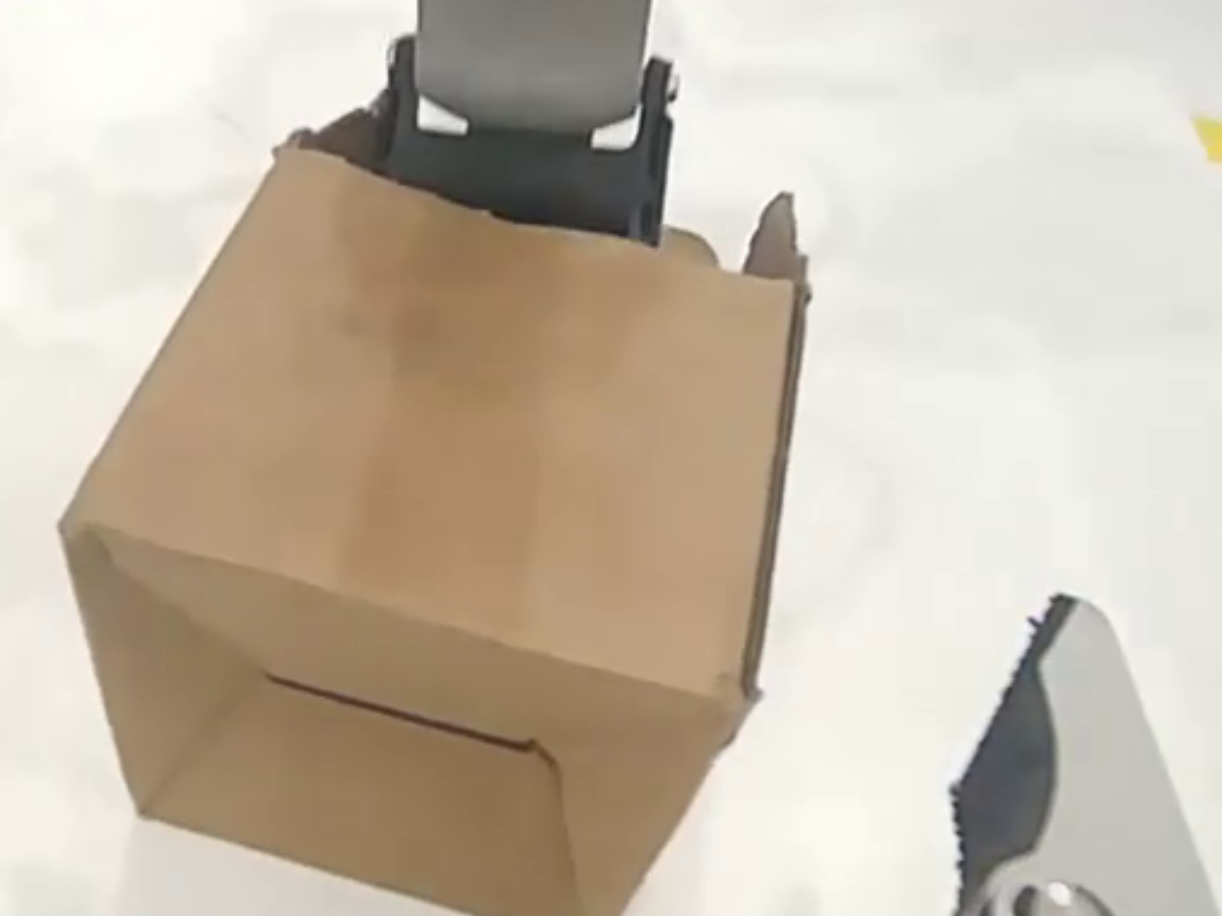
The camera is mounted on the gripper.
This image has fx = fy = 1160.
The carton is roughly 84 mm across.
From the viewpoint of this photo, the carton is 144 mm away.
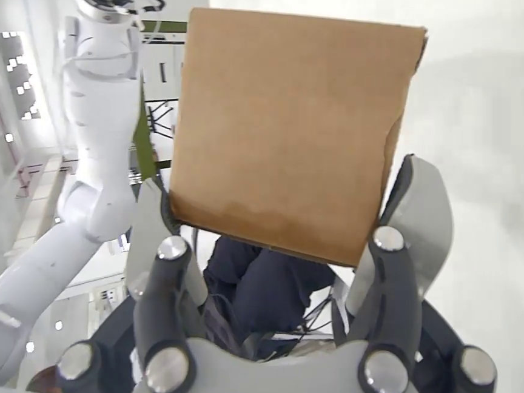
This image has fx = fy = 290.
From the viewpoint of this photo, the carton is 102 mm away.
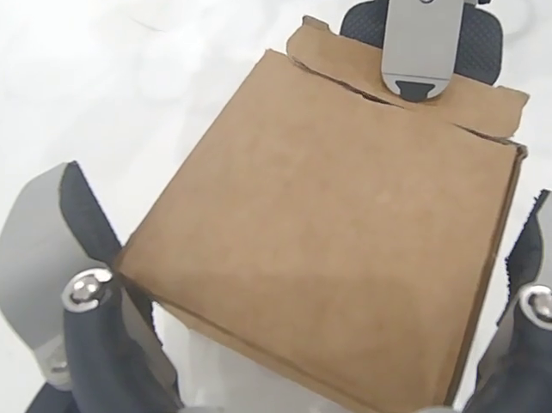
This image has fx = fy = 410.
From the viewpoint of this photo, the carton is 110 mm away.
